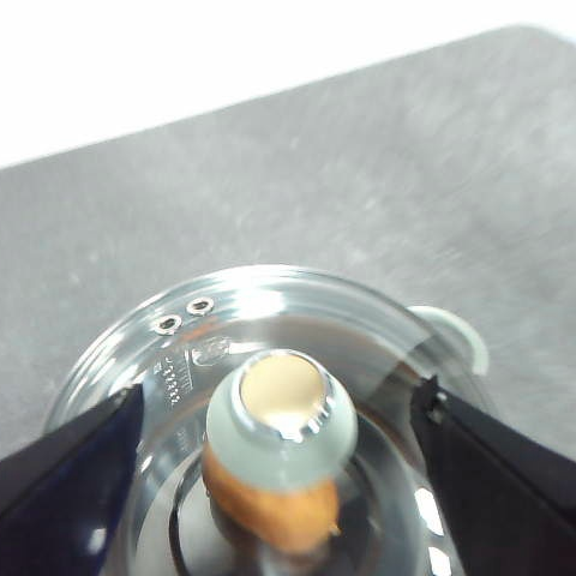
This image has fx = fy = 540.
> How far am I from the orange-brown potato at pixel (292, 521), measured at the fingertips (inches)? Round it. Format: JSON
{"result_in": 6}
